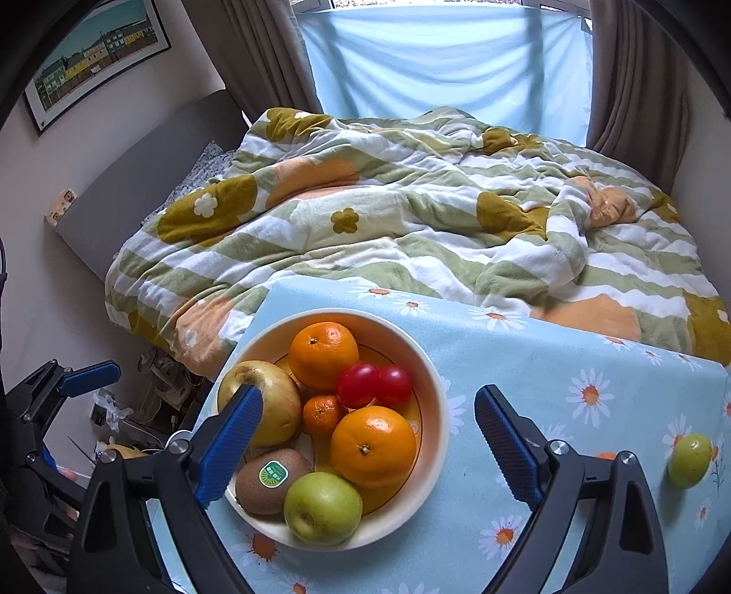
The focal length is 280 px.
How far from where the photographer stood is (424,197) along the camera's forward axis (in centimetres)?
59.6

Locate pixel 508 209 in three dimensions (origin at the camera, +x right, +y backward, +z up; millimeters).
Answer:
(307, -519, 221)

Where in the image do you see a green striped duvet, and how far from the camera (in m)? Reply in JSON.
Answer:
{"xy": [411, 219], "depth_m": 0.596}

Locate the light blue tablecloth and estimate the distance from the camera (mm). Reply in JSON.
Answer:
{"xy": [570, 360], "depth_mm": 207}

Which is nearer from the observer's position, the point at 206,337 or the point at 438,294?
the point at 438,294

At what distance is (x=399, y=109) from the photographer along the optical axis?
1.103 meters

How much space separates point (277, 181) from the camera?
681mm

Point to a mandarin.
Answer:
[606, 456]

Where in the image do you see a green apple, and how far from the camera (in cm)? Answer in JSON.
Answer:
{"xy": [322, 507], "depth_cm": 13.6}

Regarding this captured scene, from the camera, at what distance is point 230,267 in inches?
25.54

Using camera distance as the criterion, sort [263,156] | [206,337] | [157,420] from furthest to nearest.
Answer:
1. [157,420]
2. [263,156]
3. [206,337]

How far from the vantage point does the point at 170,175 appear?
886 millimetres

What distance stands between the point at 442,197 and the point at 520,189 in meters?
0.252

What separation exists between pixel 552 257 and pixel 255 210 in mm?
726

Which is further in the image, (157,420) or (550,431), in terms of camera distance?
(157,420)

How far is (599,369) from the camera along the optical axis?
0.192 m

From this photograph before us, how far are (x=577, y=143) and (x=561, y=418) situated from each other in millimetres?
1415

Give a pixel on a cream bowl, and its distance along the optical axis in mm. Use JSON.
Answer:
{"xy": [434, 379], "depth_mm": 194}

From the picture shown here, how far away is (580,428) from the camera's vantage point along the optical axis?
0.564ft

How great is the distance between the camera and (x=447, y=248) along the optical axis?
1.780 feet

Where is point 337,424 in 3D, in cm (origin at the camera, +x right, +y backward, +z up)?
(-2.1, -19.3, -8.2)
